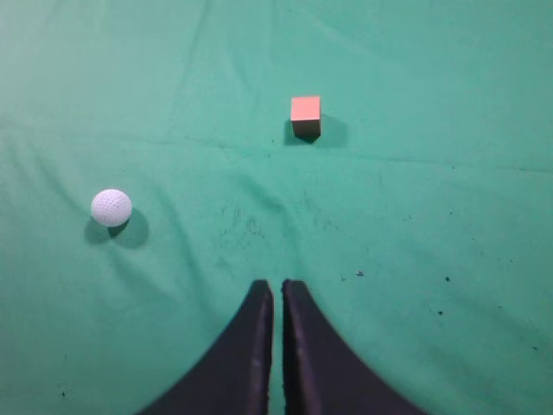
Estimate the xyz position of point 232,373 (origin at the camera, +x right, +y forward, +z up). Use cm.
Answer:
(-0.8, 7.4, -3.1)

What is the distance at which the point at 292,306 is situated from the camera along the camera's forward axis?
0.10 metres

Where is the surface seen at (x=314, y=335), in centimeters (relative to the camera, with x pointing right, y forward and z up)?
(0.7, 8.8, -3.0)

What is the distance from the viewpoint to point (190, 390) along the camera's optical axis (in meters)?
0.07

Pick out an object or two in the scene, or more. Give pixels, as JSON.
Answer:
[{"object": "cube block", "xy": [304, 115]}]

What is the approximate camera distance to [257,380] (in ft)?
0.24

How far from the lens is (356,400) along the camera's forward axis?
66 mm

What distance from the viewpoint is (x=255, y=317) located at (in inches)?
3.73

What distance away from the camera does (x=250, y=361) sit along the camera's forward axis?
7.8 centimetres

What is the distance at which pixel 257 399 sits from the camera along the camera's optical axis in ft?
0.22

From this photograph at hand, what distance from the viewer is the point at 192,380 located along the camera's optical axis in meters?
0.07
